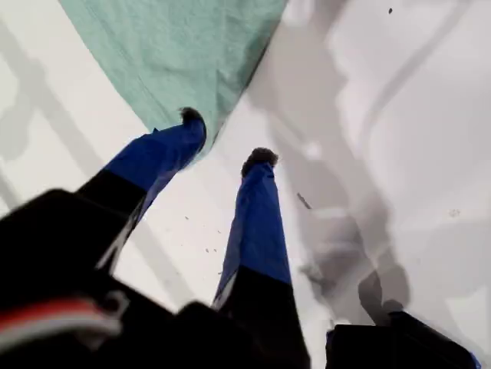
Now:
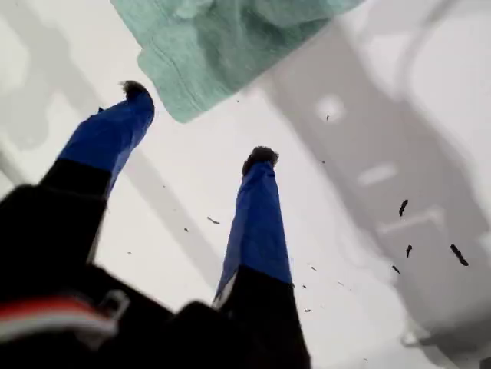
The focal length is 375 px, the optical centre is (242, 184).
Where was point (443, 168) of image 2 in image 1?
[285, 128]
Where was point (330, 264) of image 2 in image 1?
[229, 220]
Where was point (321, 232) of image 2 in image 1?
[219, 192]
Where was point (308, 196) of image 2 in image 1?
[207, 163]
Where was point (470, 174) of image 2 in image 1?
[300, 130]
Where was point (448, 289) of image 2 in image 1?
[308, 227]
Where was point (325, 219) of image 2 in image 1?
[221, 180]
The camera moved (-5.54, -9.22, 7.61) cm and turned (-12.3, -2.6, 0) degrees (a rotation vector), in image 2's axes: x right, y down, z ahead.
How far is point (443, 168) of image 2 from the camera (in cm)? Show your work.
Match in image 1: (285, 128)
Lens distortion: small
Corrected for the turn = (285, 128) rotated by (12.3, 2.6, 0) degrees = (305, 41)
Parallax in x = 305 − 443 = -138 px
Pixels from centre = 305 − 242 = 63 px
Depth = (focal length × move right − pixels from centre × move ahead) ÷ parallax = (375 × (-5.54) − 63 × 7.61) ÷ (-138) = (-2077.5 − 479.43) ÷ (-138) = -2556.93 ÷ (-138) = 18.5 cm
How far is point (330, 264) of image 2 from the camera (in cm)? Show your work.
Match in image 1: (229, 220)
Lens distortion: small
Corrected for the turn = (229, 220) rotated by (12.3, 2.6, 0) degrees = (246, 139)
Parallax in y = 139 − 264 = -125 px
Pixels from centre = 139 − 184 = -45 px
Depth = (focal length × move down − pixels from centre × move ahead) ÷ parallax = (375 × (-9.22) − (-45) × 7.61) ÷ (-125) = (-3457.5 − (-342.45)) ÷ (-125) = -3115.05 ÷ (-125) = 24.9 cm
